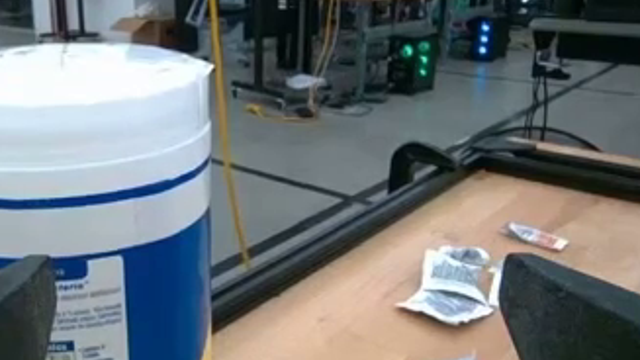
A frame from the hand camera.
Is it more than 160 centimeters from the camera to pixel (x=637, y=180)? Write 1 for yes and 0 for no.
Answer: 0
